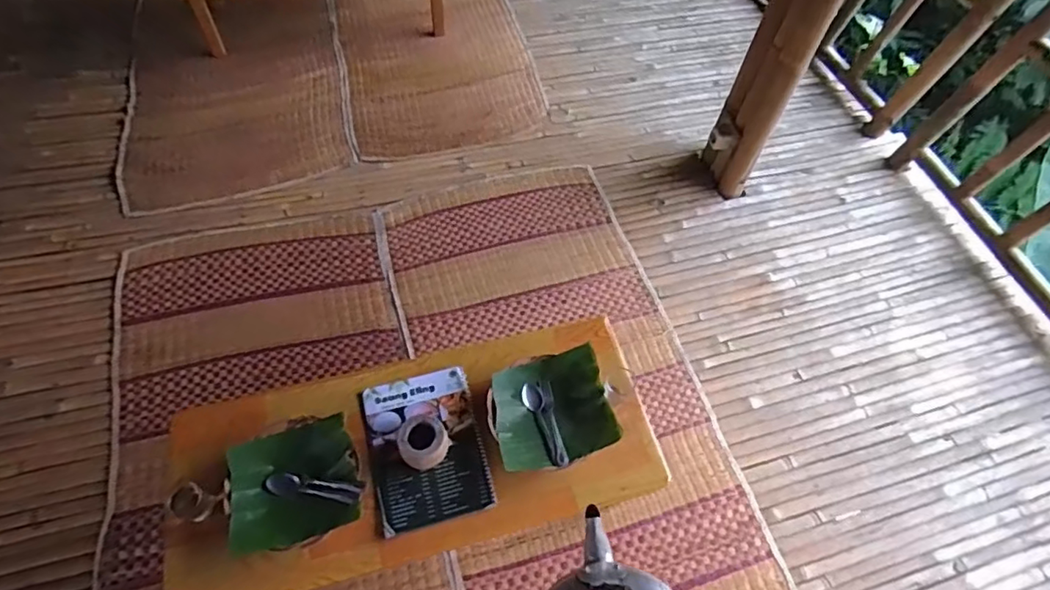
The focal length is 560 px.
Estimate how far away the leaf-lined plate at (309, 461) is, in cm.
105.3
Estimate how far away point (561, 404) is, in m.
1.109
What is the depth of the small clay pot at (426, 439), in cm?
109.7
